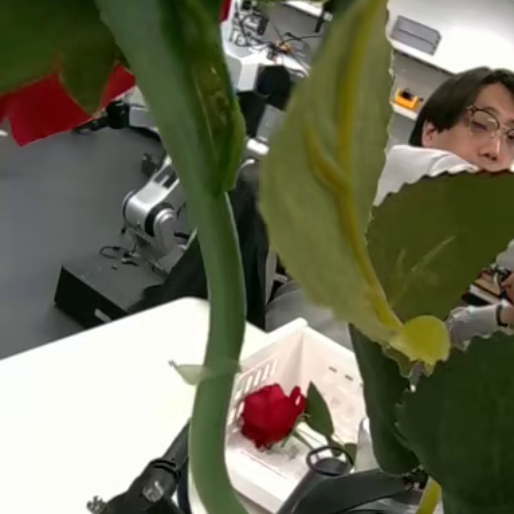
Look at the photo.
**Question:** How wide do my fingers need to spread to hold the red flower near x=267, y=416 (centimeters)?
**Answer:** 8.8

